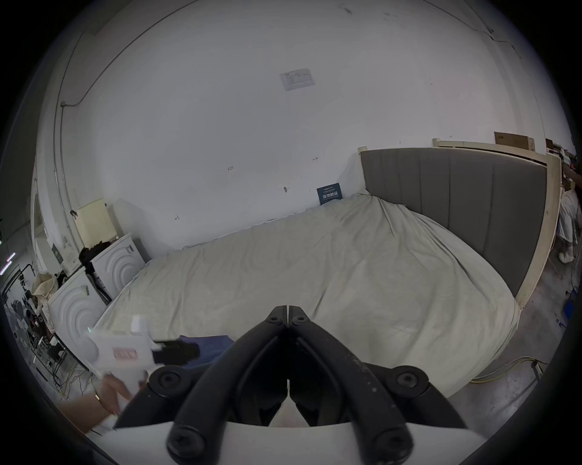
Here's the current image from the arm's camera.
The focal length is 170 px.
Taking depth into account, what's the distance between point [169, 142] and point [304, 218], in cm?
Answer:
124.7 cm.
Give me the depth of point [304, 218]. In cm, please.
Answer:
107.5 cm.
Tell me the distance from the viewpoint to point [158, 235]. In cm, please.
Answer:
135.6 cm.
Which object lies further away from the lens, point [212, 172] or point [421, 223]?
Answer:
Point [212, 172].
